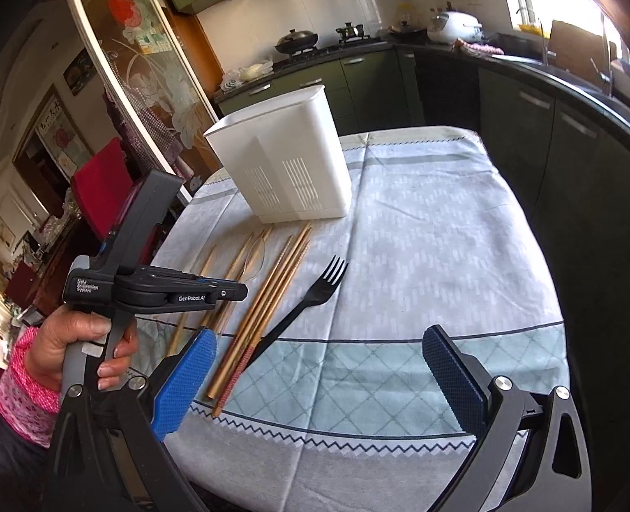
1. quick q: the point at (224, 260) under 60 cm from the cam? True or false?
true
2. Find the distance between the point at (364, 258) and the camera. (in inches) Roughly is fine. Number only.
11
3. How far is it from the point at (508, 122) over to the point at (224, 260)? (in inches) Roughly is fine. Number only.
39
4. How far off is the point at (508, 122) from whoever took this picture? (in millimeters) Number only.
604
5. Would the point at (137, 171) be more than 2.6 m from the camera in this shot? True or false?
false
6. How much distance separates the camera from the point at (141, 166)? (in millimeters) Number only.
1042
